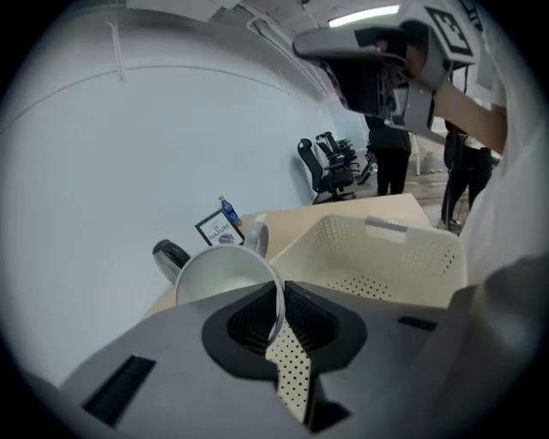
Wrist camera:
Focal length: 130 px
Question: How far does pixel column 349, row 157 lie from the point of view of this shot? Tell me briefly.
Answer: Approximately 115.8 inches.

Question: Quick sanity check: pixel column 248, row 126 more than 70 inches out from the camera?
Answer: no

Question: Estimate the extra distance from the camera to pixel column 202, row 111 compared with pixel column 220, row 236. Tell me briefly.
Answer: About 6.8 inches.

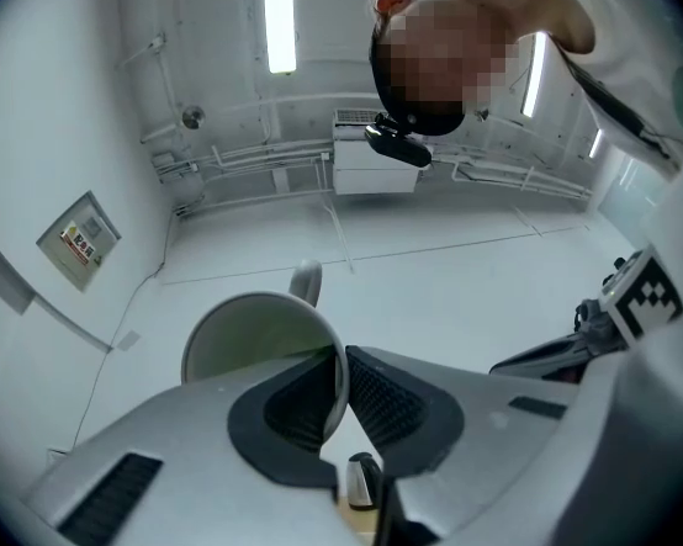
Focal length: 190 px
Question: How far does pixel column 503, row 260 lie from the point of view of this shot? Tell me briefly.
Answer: Approximately 56.6 inches.

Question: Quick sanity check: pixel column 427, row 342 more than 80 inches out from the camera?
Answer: no

